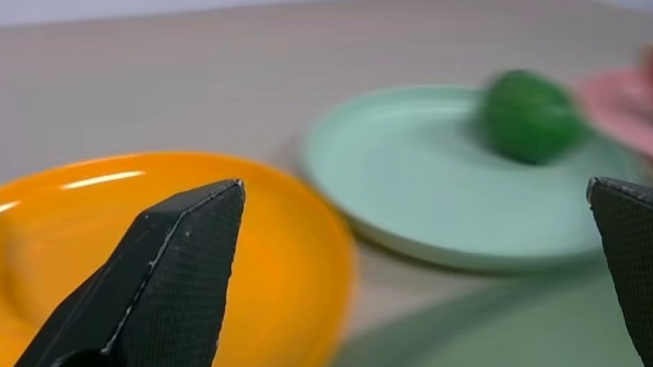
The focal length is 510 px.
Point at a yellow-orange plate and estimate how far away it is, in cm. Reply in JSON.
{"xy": [67, 214], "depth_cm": 26.7}
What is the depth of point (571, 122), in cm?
31.4
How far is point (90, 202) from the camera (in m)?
0.275
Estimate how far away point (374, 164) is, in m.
0.327
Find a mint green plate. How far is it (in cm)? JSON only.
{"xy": [399, 157], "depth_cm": 33.8}
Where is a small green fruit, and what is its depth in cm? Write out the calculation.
Location: (532, 123)
Edge pixels: (501, 75), (556, 157)
Apparent size = √((556 − 501)² + (157 − 75)²) = 99 px
Real size ≈ 6.3 cm
Distance = focal length × real size ÷ apparent size = 510 × 6.3 ÷ 99 = 32.5 cm
